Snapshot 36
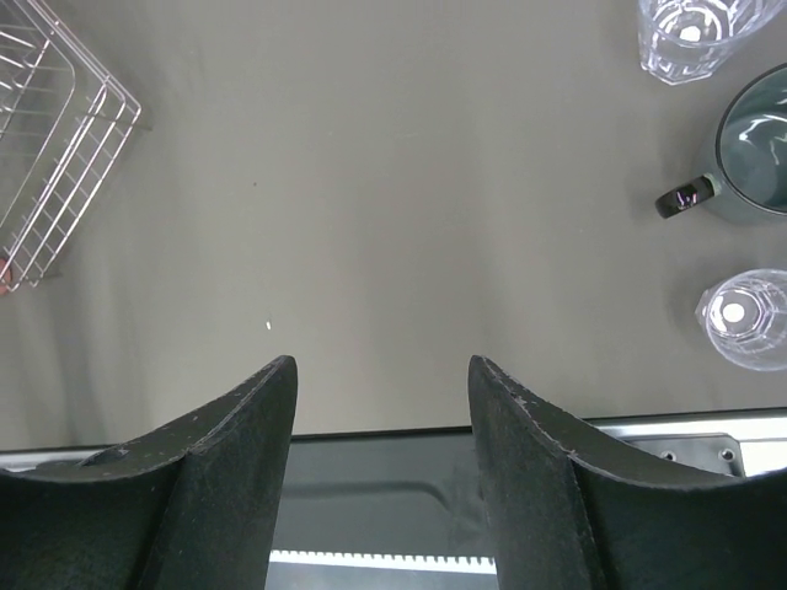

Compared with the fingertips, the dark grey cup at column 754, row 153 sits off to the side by 10.6 inches to the right.
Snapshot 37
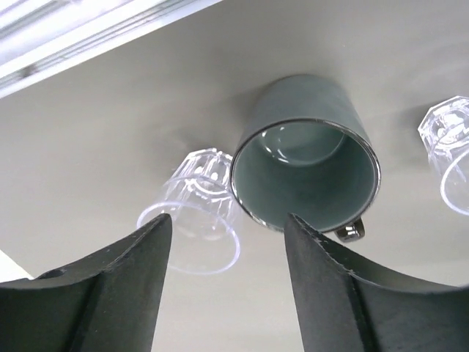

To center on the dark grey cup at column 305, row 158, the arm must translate right.
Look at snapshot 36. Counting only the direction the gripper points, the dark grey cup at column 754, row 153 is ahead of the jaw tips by 8.9 inches.
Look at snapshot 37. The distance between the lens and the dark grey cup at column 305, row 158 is 9.9 inches.
